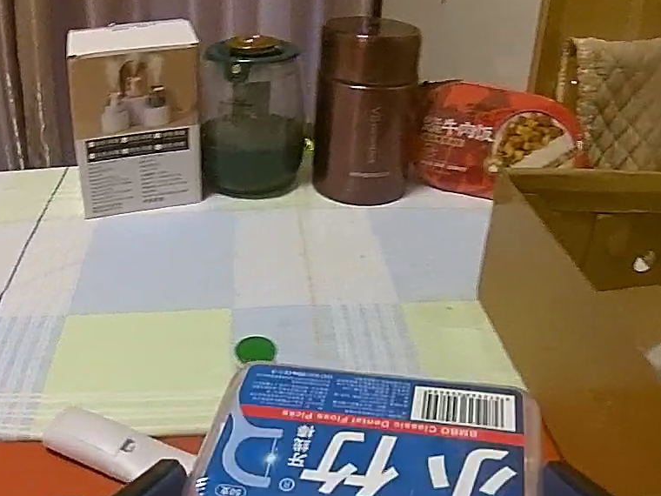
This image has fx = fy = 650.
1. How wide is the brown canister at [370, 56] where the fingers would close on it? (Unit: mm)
107 mm
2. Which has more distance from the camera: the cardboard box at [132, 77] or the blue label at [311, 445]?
the cardboard box
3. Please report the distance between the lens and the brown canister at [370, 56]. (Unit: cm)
62.9 cm
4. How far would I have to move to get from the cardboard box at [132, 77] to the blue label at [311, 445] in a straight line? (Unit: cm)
55.0 cm
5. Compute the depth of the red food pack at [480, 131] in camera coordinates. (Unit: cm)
72.3 cm
